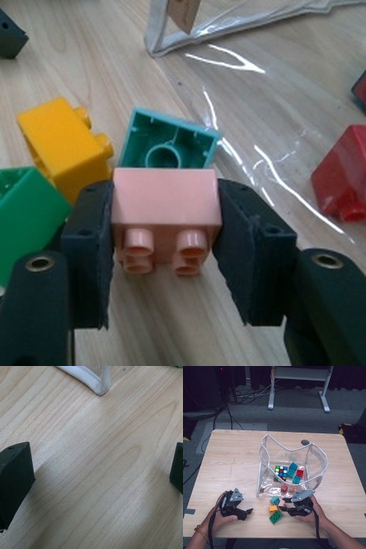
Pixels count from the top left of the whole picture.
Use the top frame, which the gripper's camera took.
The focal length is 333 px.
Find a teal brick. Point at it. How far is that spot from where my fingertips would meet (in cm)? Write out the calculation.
Where the fingertips would meet: at (163, 202), depth ≈ 11.2 cm
Teal brick: at (168, 144), depth ≈ 12.0 cm
Forward = object depth - fingertip depth = 12.0 - 11.2 = 0.8 cm
Right of the fingertips ≈ 0.3 cm
Down from the fingertips ≈ -2.1 cm
Straight-line distance = sqrt(forward^2 + right^2 + down^2) = sqrt(0.8^2 + 0.3^2 + (-2.1)^2) = 2.3 cm
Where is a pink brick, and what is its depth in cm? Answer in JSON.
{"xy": [164, 197], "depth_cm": 8.5}
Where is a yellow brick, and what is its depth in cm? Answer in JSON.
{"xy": [63, 140], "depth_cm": 11.0}
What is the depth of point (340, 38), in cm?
18.9
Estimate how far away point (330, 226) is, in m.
0.126
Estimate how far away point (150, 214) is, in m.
0.082
